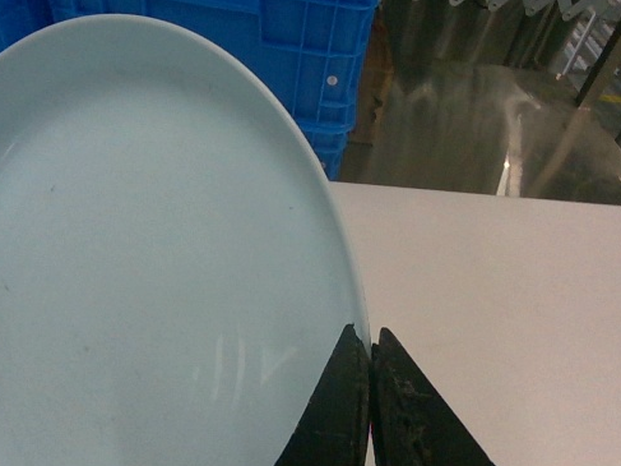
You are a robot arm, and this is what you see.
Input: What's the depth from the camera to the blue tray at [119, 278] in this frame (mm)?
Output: 144mm
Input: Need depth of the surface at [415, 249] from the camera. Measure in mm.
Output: 497mm
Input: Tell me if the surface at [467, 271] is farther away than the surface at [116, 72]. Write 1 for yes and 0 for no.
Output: 1
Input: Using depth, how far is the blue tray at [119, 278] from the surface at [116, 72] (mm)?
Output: 58mm
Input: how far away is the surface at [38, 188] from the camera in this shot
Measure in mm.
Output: 159mm
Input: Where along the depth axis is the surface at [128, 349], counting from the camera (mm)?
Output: 141mm
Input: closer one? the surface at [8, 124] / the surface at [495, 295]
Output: The surface at [8, 124]
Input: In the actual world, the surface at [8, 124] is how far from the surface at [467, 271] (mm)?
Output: 418mm
